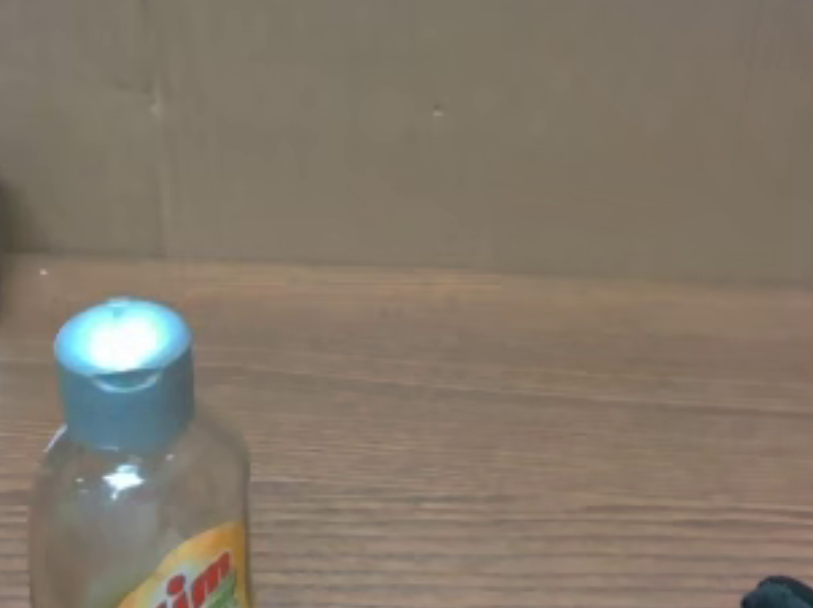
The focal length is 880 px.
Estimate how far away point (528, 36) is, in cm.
55.7
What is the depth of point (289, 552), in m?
0.37
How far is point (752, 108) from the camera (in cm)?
56.3
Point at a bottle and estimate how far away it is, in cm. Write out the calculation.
Location: (141, 515)
Endpoints: (31, 550), (246, 538)
Apparent span = sqrt((246 - 31)**2 + (550 - 538)**2) = 215 px
True span ~ 5.3 cm
Depth = focal length * true span / apparent span = 880 * 5.3 / 215 = 21.7 cm
